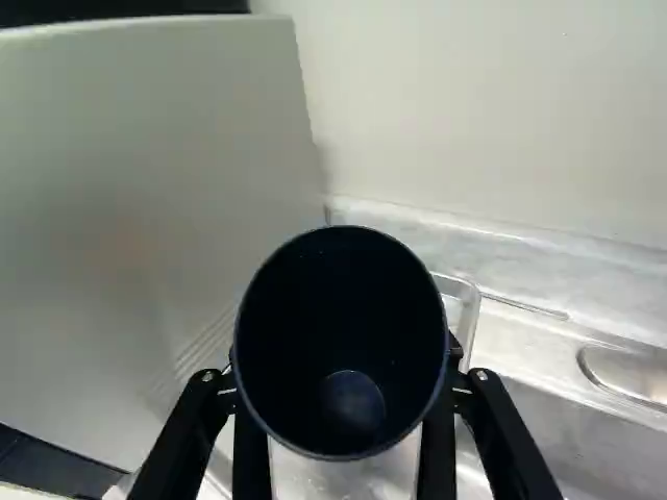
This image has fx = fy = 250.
**Quick sanity check: the spot at pixel [220, 100] more than 85 millimeters out from the camera? (yes/no)**
yes

**In terms of distance from the camera, does the spot at pixel [365, 471] exceed the spot at pixel [118, 269]? (yes/no)**
yes

**At what distance from the camera does the spot at pixel [458, 261] appear?**
around 365 millimeters

**What's the camera's distance to the spot at pixel [174, 86]?**
around 169 millimeters

